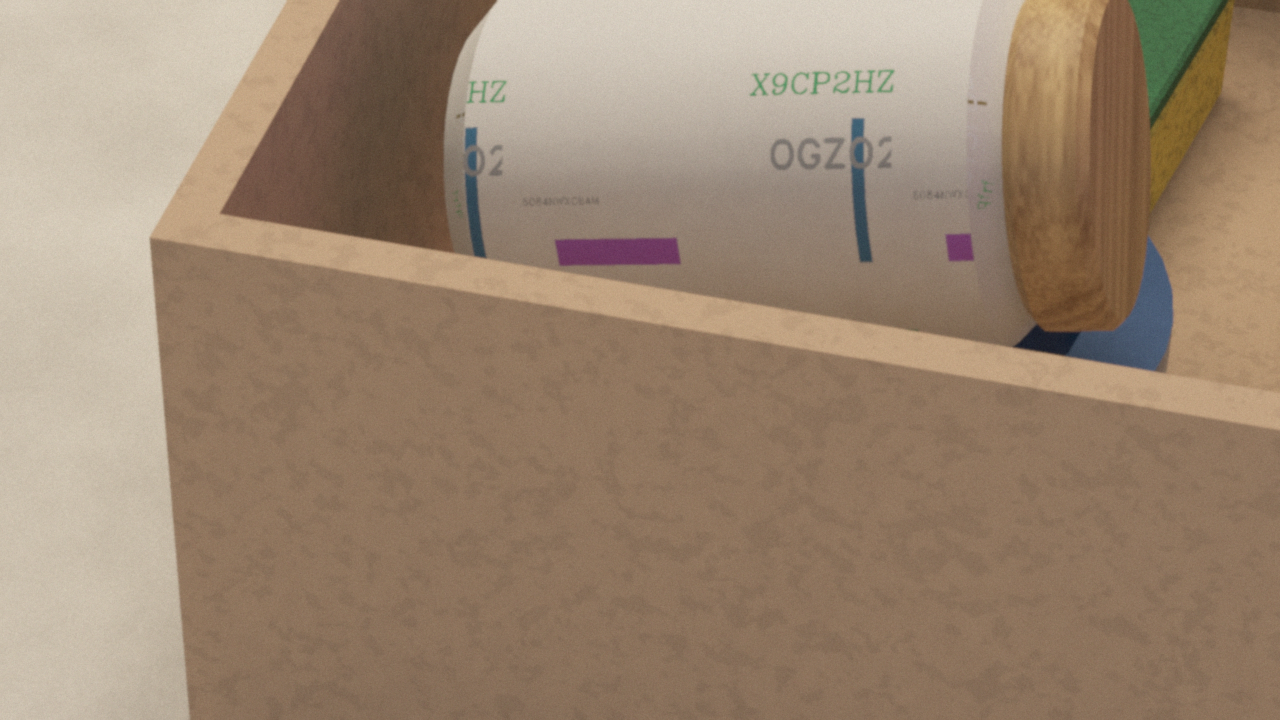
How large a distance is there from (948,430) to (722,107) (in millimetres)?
83

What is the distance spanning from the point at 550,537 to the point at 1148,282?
0.149m

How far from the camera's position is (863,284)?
0.646 meters

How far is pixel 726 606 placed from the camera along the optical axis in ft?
2.065

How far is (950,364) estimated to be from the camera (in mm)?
588

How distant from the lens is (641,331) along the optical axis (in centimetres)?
59.7

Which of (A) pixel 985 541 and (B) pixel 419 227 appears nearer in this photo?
(A) pixel 985 541

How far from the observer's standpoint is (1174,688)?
61.6 centimetres

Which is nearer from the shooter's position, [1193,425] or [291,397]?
[1193,425]

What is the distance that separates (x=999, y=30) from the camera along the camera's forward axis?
64.1cm

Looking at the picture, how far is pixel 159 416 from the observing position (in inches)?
29.94

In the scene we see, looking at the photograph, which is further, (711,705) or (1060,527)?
(711,705)

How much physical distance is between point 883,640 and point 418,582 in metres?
0.081

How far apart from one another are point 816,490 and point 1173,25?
0.236m

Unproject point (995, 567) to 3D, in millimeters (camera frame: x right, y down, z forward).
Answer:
(58, 34, 609)

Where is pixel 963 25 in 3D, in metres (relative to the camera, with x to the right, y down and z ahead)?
(0.055, -0.057, 0.639)

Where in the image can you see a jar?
(815, 155)

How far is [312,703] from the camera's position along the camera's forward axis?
0.669m
